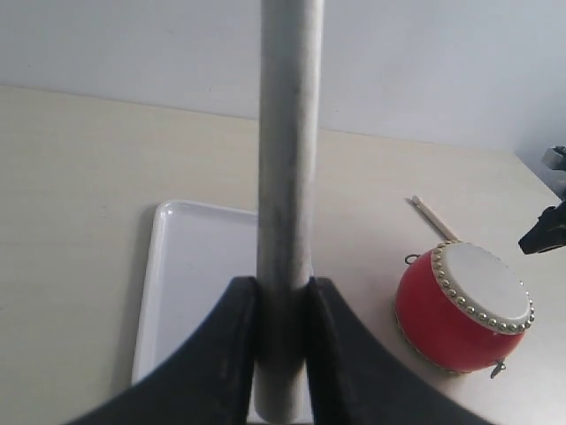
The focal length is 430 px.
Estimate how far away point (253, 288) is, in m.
0.107
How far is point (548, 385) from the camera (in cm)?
54.6
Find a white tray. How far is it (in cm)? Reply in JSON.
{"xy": [203, 243], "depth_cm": 52.2}
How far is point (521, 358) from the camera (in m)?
0.566
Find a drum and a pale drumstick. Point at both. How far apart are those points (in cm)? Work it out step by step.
Drum: at (464, 310), depth ≈ 45.3 cm
Pale drumstick: at (417, 201), depth ≈ 75.5 cm
Offset in the image plane ≈ 11.6 cm
Depth offset = 75.5 - 45.3 = 30.2 cm
Distance = √(offset in the image plane² + depth offset²) = √(11.6² + 30.2²) = 32.4 cm
